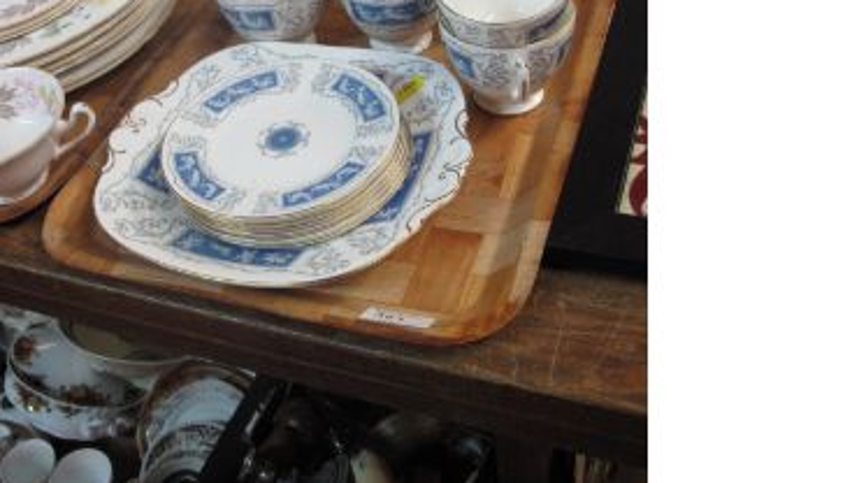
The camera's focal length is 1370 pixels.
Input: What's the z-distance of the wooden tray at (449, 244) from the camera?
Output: The estimated depth of the wooden tray at (449, 244) from the camera is 34.6 in.
